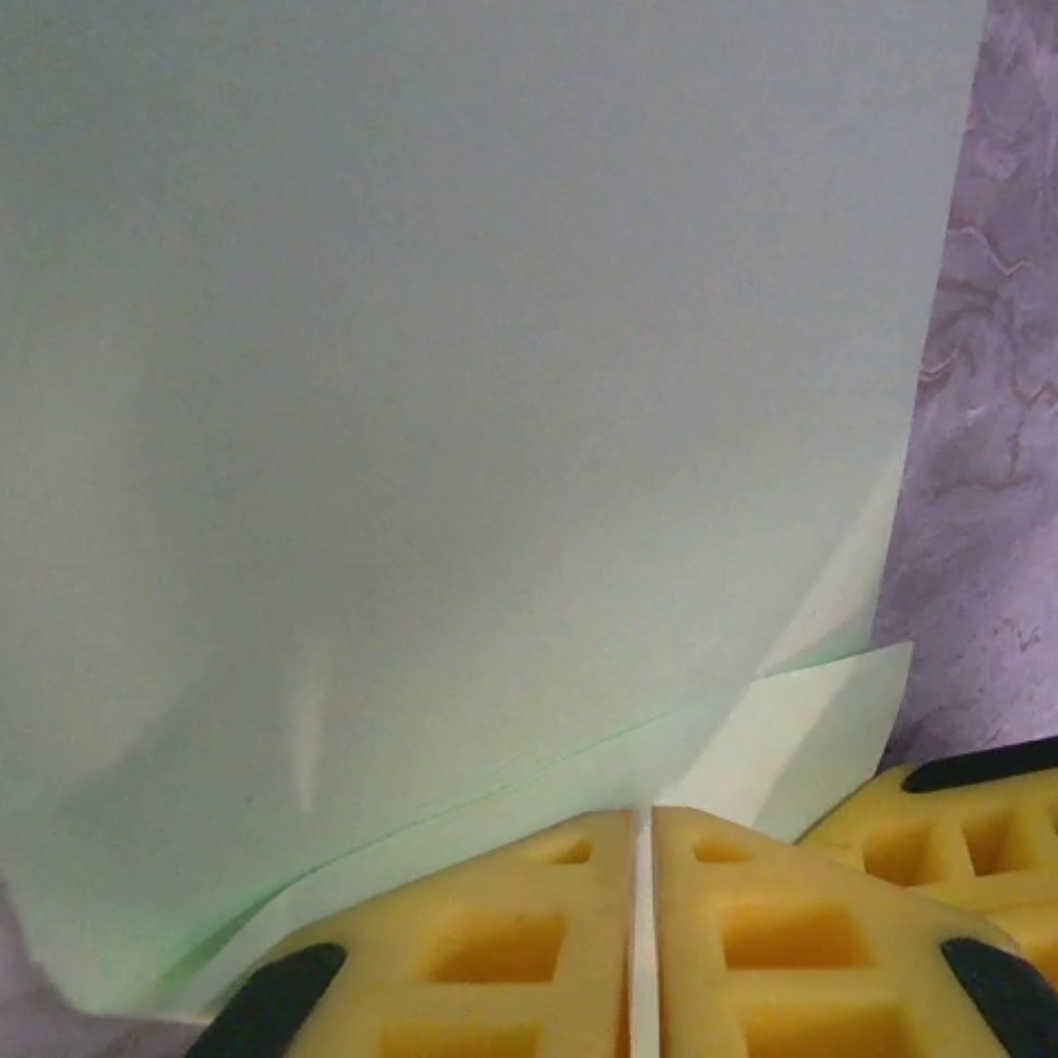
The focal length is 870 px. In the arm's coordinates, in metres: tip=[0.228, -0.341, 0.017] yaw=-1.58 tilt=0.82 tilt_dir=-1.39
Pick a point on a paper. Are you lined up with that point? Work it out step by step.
Paper: pixel (411, 380)
Going straight down, the gripper lands at: (618, 843)
Gap right in the picture ≈ -0.022 m
Gap up in the picture ≈ 0.053 m
Picture right, in the arm's axes = (cos(yaw), sin(yaw)) = (cos(-1.58), sin(-1.58)) = (-0.009, -1.000)
Picture up, in the arm's axes = (-sin(yaw), cos(yaw)) = (1.000, -0.009)
Move = gap right × picture right + gap up × picture up = -0.022 × (-0.009, -1.000) + 0.053 × (1.000, -0.009) = (0.053, 0.022) m
New position = tip + move = (0.228, -0.341) + (0.053, 0.022) = (0.281, -0.319) m
Distance to move = √(0.053² + 0.022²) = 0.057 m
Lined up (within 0.02 m)? 0.057 ≥ 0.02, so no
